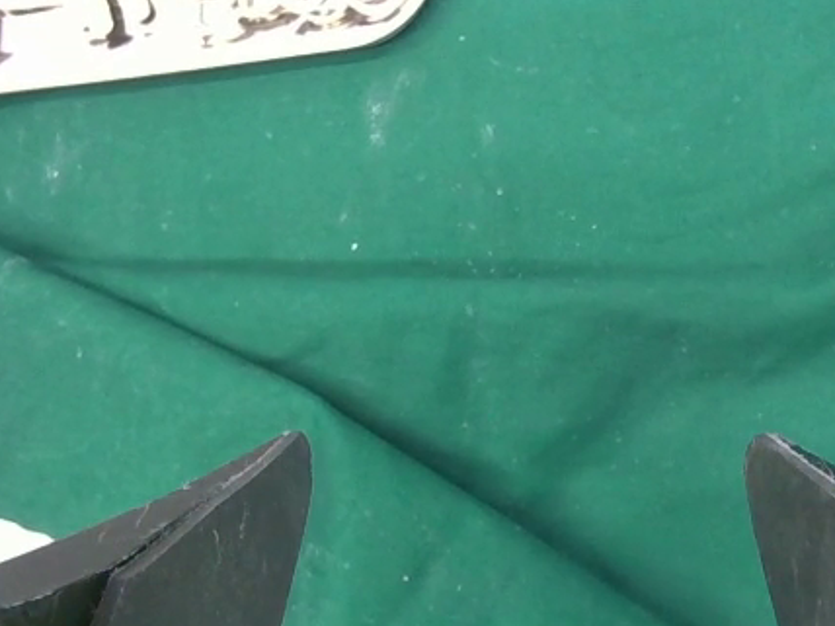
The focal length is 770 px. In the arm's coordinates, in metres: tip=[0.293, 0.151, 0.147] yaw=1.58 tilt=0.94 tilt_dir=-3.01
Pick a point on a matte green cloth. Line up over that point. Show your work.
Matte green cloth: at (677, 190)
Spot straight below the gripper: (594, 431)
Error right in the image: about 0.031 m
Error up in the image: about 0.087 m
Image right, in the arm's axes = (cos(yaw), sin(yaw)) = (cos(1.58), sin(1.58)) = (-0.009, 1.000)
Image up, in the arm's axes = (-sin(yaw), cos(yaw)) = (-1.000, -0.009)
Move = error right * image right + error up * image up = 0.031 * (-0.009, 1.000) + 0.087 * (-1.000, -0.009) = (-0.087, 0.030) m
Goal = tip + move = (0.293, 0.151) + (-0.087, 0.030) = (0.206, 0.181) m
Distance to move = sqrt((-0.087)^2 + 0.030^2) = 0.092 m
Lined up before moving (within 0.02 m)? 0.092 >= 0.02, so no
